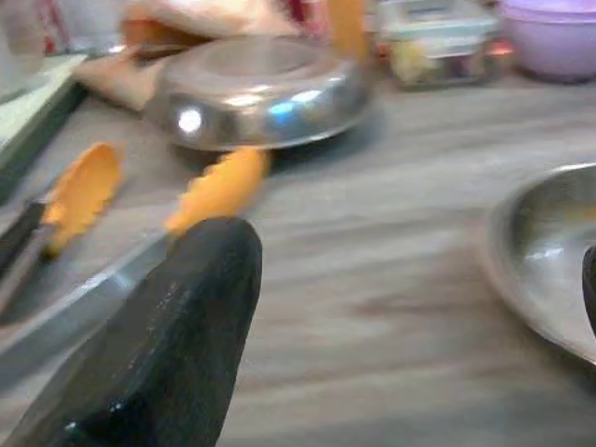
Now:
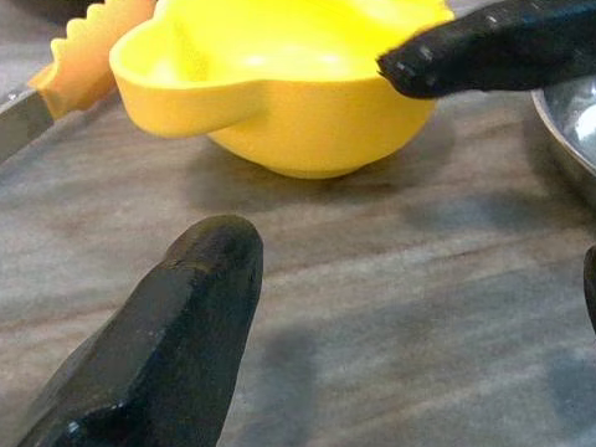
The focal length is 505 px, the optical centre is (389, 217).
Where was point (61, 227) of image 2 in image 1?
hidden
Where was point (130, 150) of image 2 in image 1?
hidden
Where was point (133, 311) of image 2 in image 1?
on the gripper
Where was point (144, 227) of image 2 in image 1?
hidden
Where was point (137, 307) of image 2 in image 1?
on the gripper
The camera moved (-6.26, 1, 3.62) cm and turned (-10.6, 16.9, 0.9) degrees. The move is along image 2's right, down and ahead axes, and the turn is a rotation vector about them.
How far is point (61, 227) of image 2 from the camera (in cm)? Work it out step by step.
In image 1: hidden, so can't triangulate
Depth by eye ≈ 16.9 cm
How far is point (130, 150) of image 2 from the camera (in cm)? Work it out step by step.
In image 1: hidden, so can't triangulate
Depth by eye ≈ 20.0 cm
